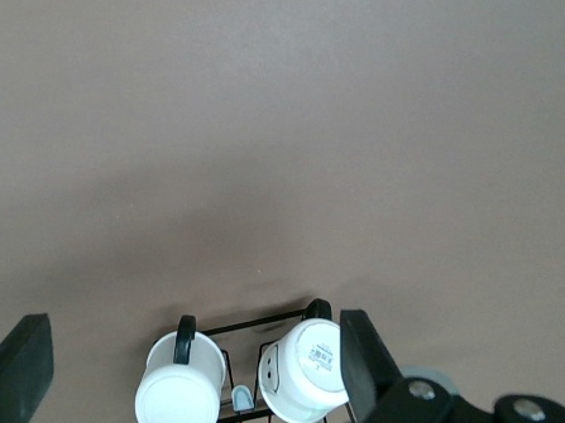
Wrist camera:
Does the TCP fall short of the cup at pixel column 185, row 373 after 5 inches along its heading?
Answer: yes
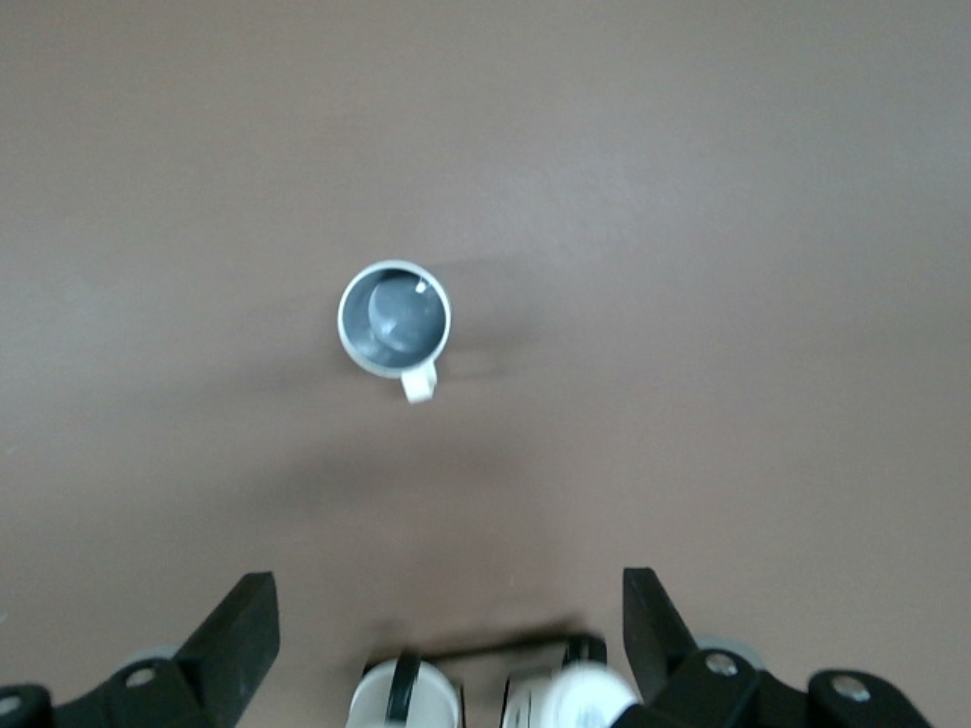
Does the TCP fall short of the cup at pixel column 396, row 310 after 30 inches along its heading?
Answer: no
